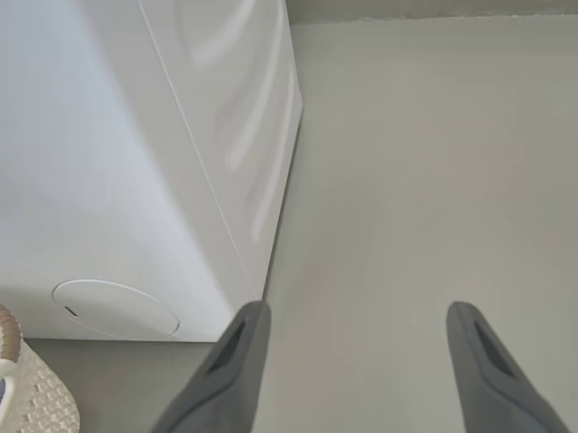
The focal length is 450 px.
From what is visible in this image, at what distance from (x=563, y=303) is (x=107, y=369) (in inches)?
17.97

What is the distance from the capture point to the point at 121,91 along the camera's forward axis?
0.769ft

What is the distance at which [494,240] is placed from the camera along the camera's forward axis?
0.48 metres

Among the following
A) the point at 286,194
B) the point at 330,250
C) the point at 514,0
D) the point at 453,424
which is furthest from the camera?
the point at 514,0

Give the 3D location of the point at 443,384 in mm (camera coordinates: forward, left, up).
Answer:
(380, -137, -151)

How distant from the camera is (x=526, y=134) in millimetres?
592

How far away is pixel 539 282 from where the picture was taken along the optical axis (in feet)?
1.42

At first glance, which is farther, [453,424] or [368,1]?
[368,1]

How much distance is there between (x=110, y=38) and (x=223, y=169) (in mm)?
147

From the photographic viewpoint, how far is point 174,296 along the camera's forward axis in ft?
1.23

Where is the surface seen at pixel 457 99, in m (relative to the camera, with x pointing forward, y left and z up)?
(0.670, -0.258, 0.179)

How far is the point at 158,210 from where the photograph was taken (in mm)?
294

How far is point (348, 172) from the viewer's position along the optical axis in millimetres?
596

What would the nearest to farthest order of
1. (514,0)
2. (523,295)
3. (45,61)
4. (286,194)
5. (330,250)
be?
(45,61), (523,295), (330,250), (286,194), (514,0)

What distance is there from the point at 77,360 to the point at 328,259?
0.28 meters

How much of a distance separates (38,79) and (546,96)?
662 mm

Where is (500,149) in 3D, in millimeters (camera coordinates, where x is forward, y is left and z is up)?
(580, -284, 91)

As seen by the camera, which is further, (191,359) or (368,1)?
(368,1)

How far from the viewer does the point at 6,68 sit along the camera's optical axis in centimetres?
23.1

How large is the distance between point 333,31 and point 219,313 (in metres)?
0.67

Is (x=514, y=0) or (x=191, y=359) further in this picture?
(x=514, y=0)

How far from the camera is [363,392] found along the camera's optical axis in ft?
1.28

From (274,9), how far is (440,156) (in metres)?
0.28
